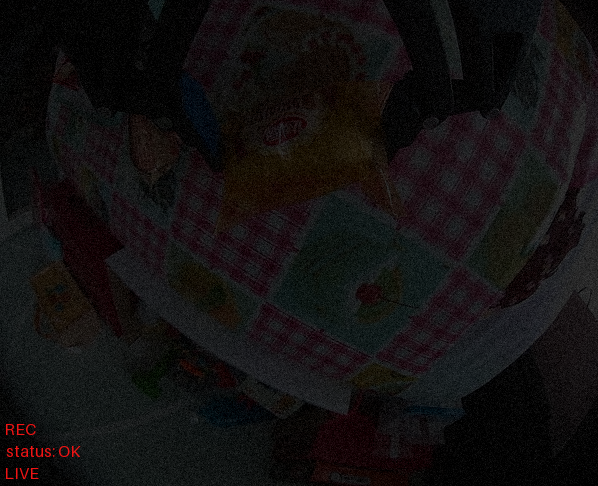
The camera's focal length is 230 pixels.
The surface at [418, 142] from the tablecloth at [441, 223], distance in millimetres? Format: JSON {"estimate_mm": 61}
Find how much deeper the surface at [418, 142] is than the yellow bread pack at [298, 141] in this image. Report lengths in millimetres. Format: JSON {"estimate_mm": 44}
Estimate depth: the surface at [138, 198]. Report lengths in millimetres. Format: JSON {"estimate_mm": 218}
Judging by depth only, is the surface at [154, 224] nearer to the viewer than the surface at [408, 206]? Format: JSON {"estimate": false}
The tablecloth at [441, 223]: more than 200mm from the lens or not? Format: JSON {"estimate": false}
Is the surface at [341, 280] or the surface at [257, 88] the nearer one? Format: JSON {"estimate": "surface at [257, 88]"}
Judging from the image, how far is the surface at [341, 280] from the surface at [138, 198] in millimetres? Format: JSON {"estimate_mm": 237}
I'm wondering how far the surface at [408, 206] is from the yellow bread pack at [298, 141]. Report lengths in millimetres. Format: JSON {"estimate_mm": 101}
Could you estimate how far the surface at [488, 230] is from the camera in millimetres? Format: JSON {"estimate_mm": 136}
